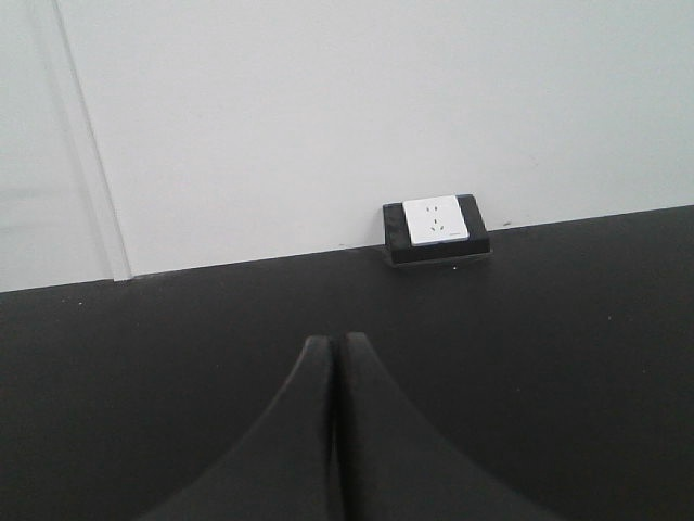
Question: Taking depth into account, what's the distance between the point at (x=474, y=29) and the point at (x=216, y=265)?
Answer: The direct distance between the point at (x=474, y=29) and the point at (x=216, y=265) works out to 53.7 cm.

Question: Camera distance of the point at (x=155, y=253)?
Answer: Along the camera's viewing axis, the point at (x=155, y=253) is 87.2 cm out.

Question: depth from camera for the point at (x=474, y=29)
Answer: The camera is separated from the point at (x=474, y=29) by 77.7 cm.

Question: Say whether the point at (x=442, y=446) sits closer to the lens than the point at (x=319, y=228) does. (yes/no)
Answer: yes

